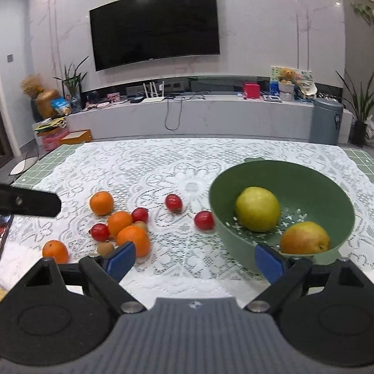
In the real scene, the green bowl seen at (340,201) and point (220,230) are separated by 182 mm, point to point.
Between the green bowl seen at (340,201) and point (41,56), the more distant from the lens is point (41,56).
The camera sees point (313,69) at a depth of 1497 mm.
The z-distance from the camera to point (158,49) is 1613 mm.
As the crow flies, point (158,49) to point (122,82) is 534 mm.
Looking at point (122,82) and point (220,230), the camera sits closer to point (220,230).
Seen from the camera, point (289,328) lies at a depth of 41 mm.
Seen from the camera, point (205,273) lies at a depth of 264 mm.
